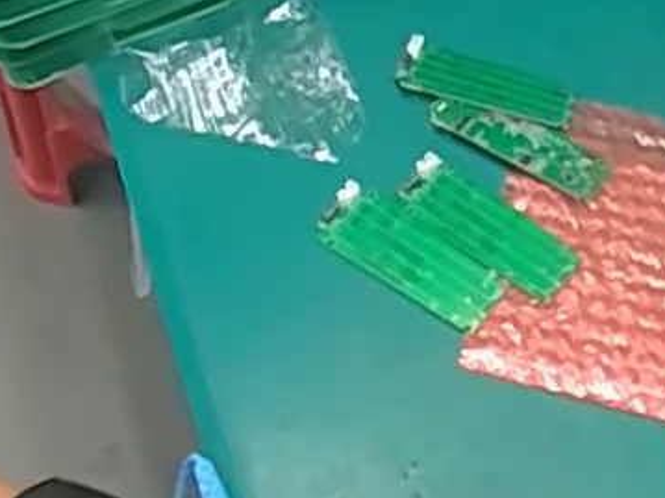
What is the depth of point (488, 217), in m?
0.447
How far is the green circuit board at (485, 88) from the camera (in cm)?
48.3
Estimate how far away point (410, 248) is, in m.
0.440
